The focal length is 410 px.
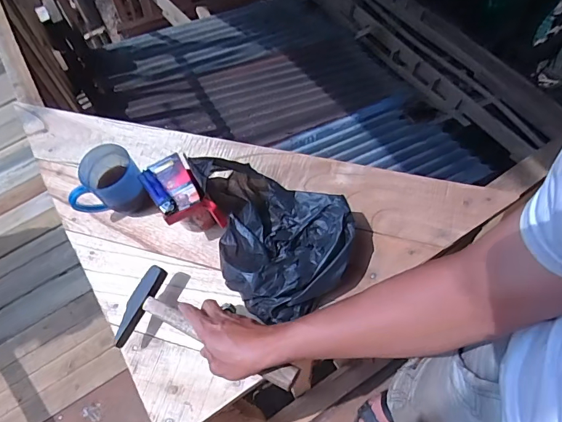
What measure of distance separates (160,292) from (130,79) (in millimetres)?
2264

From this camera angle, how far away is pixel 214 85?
8.335ft

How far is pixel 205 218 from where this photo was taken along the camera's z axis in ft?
2.048

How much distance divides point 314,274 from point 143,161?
0.401m

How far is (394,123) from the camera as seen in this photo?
239.9 cm

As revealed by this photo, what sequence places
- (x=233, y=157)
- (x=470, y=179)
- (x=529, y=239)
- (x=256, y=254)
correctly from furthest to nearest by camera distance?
1. (x=470, y=179)
2. (x=233, y=157)
3. (x=256, y=254)
4. (x=529, y=239)

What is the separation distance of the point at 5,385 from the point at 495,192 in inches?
59.72

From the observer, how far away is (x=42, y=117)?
2.637 ft

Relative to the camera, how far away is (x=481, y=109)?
258.6 centimetres

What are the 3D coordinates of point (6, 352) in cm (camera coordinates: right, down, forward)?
(-93.0, 48.1, 134.7)

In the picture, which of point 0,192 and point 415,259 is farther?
point 0,192

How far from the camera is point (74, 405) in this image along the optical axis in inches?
49.73

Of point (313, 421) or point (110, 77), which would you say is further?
point (110, 77)

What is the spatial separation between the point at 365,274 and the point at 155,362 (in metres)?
0.326

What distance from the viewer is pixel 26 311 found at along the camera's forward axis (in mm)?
1405

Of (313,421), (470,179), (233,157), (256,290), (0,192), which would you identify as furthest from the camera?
(470,179)

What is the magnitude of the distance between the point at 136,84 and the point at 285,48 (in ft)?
3.205

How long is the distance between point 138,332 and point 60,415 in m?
0.942

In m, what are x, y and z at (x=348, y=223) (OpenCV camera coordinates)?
(0.090, 0.017, 0.551)

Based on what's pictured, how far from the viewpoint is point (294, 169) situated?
0.694 meters

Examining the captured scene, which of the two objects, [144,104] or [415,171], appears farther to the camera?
[144,104]

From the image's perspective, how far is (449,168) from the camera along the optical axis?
7.081 ft

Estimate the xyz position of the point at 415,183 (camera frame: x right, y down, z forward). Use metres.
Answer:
(0.213, -0.043, 0.662)
